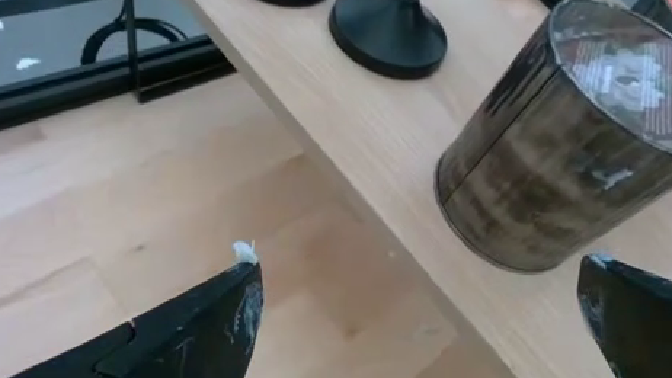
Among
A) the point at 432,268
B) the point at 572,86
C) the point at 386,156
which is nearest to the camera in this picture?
the point at 572,86

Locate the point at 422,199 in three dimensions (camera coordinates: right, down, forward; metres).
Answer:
(0.039, 0.005, 0.206)

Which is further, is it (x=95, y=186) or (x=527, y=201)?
(x=95, y=186)

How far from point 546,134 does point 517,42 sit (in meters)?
0.17

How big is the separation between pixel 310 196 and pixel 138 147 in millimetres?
129

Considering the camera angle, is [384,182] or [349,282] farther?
[349,282]

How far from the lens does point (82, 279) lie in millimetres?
294

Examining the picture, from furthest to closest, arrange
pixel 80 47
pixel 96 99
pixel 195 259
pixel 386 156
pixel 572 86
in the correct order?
pixel 80 47 > pixel 96 99 > pixel 195 259 > pixel 386 156 > pixel 572 86

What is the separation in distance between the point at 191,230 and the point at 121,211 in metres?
0.05

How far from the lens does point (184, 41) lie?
394mm

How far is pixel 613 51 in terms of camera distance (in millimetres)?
155

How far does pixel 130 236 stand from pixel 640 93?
295 millimetres

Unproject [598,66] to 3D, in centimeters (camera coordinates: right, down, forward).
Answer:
(8.6, -4.0, 14.7)

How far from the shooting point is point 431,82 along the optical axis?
9.88 inches

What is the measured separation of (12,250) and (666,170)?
33.6cm

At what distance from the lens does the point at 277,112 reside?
224 millimetres

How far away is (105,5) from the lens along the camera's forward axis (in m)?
1.56

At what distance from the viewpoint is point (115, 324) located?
285 mm

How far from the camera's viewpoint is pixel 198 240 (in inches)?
12.83

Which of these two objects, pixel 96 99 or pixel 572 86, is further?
pixel 96 99

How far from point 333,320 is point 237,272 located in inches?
9.14

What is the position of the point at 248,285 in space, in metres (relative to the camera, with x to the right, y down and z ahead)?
(-0.018, 0.020, 0.097)

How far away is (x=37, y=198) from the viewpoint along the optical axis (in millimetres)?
314
